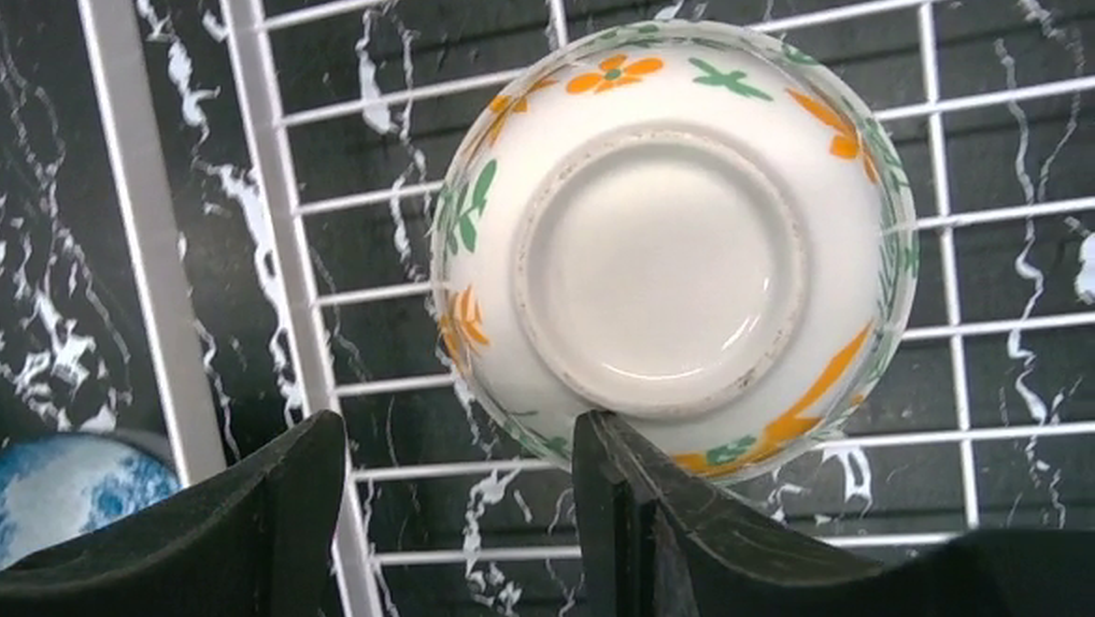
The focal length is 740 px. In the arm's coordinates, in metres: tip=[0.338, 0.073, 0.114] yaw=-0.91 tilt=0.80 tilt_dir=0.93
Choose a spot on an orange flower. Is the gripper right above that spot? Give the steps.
Orange flower: pixel (615, 73)
Going straight down, the gripper lands at: (545, 357)
Error right in the image ≈ 0.029 m
Error up in the image ≈ 0.069 m
Image right, in the arm's axes = (cos(yaw), sin(yaw)) = (cos(-0.91), sin(-0.91)) = (0.614, -0.790)
Image up, in the arm's axes = (-sin(yaw), cos(yaw)) = (0.790, 0.614)
Move = error right × image right + error up × image up = 0.029 × (0.614, -0.790) + 0.069 × (0.790, 0.614) = (0.072, 0.019) m
Goal = tip + move = (0.338, 0.073) + (0.072, 0.019) = (0.410, 0.092) m
Distance to move = √(0.072² + 0.019²) = 0.074 m
Lined up (within 0.02 m)? 0.074 ≥ 0.02, so no
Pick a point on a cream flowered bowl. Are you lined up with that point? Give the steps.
Cream flowered bowl: pixel (673, 242)
Going straight down, the gripper lands at: (545, 357)
Error right in the image ≈ 0.041 m
Error up in the image ≈ 0.036 m
Image right, in the arm's axes = (cos(yaw), sin(yaw)) = (cos(-0.91), sin(-0.91)) = (0.614, -0.790)
Image up, in the arm's axes = (-sin(yaw), cos(yaw)) = (0.790, 0.614)
Move = error right × image right + error up × image up = 0.041 × (0.614, -0.790) + 0.036 × (0.790, 0.614) = (0.054, -0.010) m
Goal = tip + move = (0.338, 0.073) + (0.054, -0.010) = (0.392, 0.063) m
Distance to move = √(0.054² + (-0.010)²) = 0.055 m
Lined up (within 0.02 m)? 0.055 ≥ 0.02, so no
